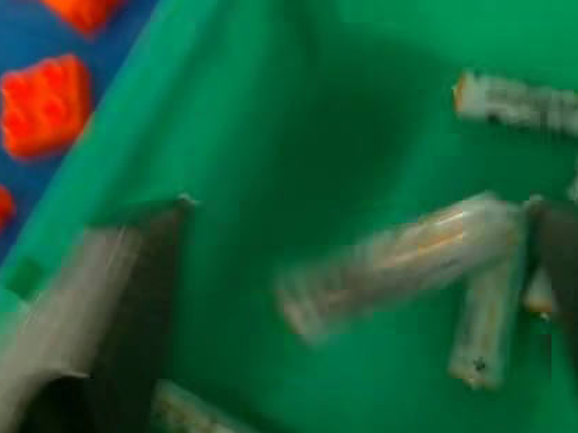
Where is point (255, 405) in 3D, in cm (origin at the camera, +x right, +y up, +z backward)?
(-1.0, -5.8, -17.2)

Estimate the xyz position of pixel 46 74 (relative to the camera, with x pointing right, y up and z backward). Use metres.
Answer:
(-0.099, 0.058, -0.218)

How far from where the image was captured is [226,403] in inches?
6.81

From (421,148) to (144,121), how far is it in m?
0.10

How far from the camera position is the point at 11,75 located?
220mm

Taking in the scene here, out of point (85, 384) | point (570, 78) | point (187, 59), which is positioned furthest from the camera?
point (570, 78)

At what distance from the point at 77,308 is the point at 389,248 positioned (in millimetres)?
118

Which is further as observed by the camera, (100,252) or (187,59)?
(187,59)

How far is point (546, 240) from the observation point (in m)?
0.10

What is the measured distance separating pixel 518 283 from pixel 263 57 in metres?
0.10

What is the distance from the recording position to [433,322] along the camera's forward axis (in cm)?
16.9

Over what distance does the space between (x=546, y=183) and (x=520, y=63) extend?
41 mm

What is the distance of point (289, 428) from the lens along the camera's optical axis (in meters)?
0.17

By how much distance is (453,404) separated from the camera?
0.535 ft

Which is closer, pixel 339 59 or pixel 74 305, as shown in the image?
pixel 74 305

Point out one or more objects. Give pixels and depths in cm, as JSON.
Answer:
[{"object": "battery", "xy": [403, 263], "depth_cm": 16.5}]

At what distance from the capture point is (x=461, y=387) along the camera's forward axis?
163 mm

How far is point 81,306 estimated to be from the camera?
0.06 m
